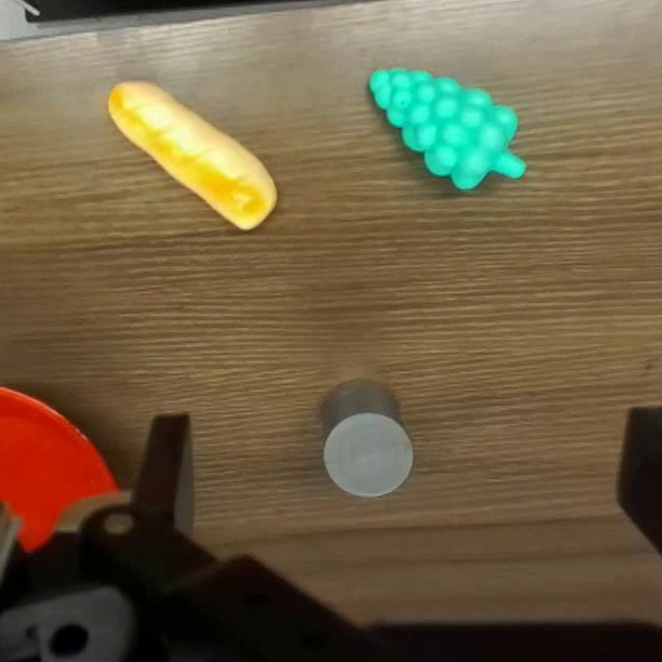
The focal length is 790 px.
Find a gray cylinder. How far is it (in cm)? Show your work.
Pixel: (367, 453)
Edge pixels: (325, 439), (408, 437)
Span in pixels = √((408 − 325)² + (439 − 437)²) = 83 px
Real span ≈ 4.0 cm
Depth = focal length × real span ÷ span in pixels = 790 × 4.0 ÷ 83 = 38.1 cm
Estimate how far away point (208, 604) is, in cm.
9.0
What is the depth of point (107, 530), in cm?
11.2
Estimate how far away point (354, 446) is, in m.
0.384
